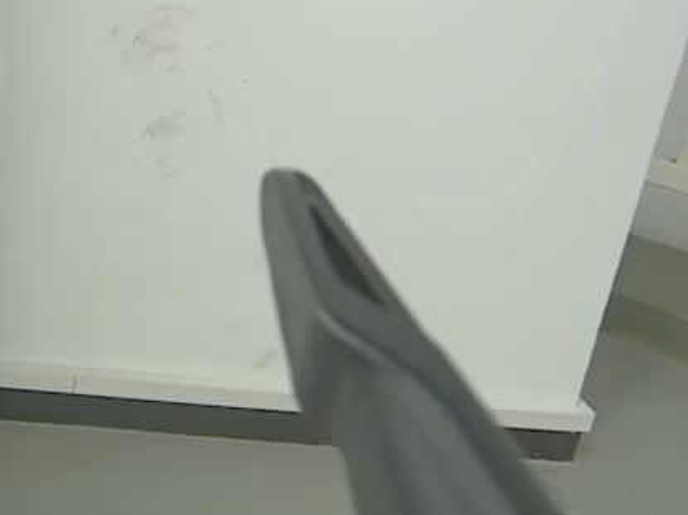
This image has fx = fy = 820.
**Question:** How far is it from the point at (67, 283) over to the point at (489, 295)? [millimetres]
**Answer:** Around 477 millimetres

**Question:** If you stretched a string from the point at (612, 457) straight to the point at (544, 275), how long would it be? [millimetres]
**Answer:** Around 281 millimetres

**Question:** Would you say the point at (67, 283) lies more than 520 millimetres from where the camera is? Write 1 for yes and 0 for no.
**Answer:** 1

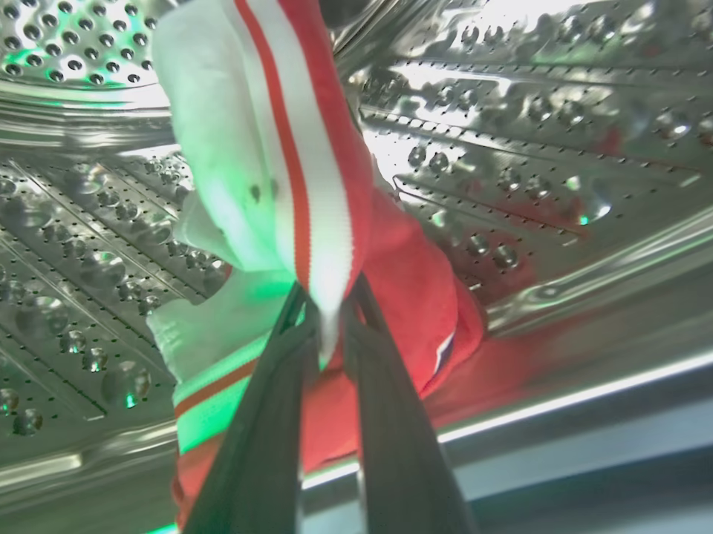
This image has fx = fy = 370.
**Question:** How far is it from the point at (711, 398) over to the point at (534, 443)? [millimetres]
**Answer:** Around 50 millimetres

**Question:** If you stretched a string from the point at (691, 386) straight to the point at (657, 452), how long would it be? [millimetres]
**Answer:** Around 22 millimetres

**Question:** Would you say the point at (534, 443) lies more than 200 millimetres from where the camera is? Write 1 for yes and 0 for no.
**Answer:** 0

